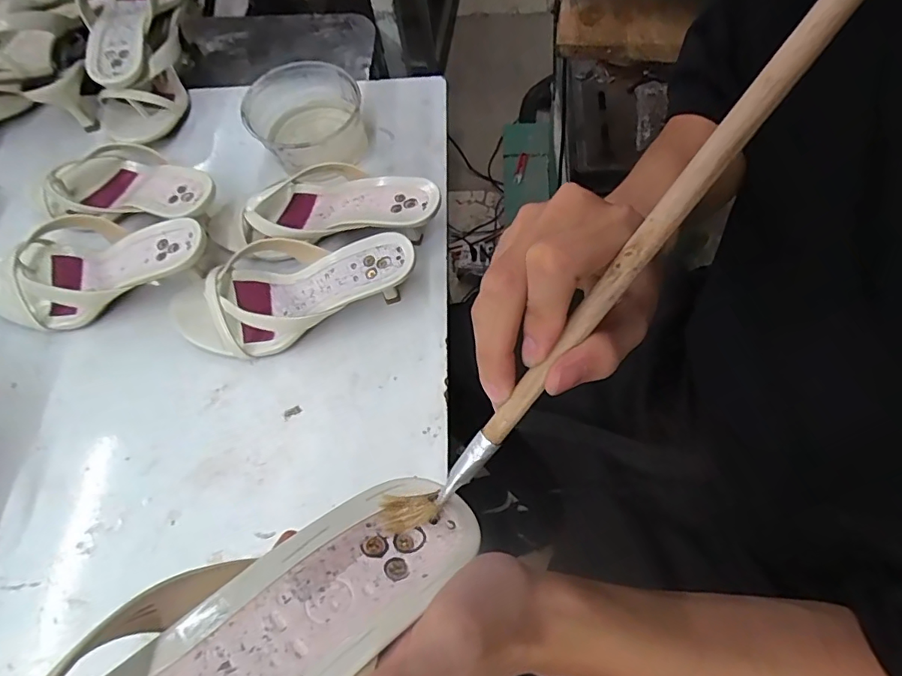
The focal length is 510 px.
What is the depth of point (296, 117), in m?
0.52
